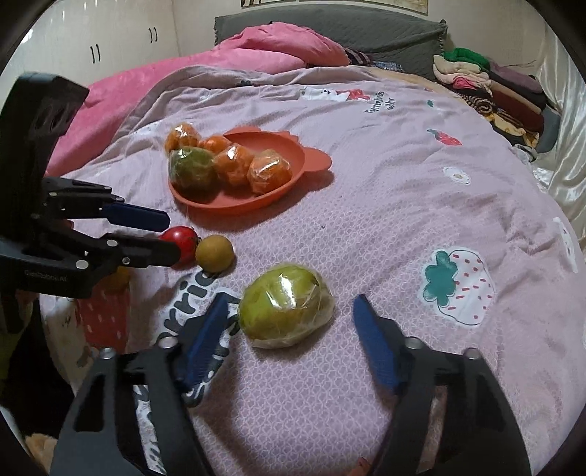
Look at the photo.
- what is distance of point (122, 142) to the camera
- 0.303 metres
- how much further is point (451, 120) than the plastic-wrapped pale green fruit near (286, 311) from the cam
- 0.252 metres
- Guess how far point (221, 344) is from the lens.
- 0.115 metres
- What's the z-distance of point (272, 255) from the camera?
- 0.147 metres
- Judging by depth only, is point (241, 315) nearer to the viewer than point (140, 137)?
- yes
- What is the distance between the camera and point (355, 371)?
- 0.094 metres
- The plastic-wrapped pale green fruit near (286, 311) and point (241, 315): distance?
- 0.026 metres
